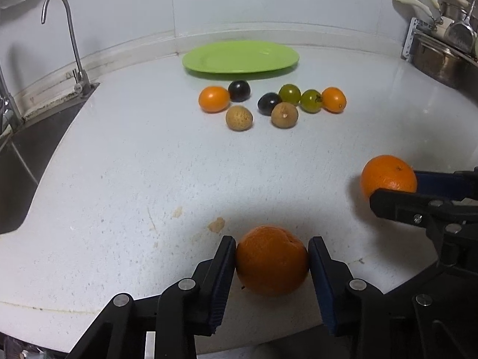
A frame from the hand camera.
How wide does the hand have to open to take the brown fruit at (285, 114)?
2.7 centimeters
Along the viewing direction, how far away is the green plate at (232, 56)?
39.7 centimeters
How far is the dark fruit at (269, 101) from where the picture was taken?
23.8 centimeters
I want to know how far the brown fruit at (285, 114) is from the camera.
22.1 centimeters
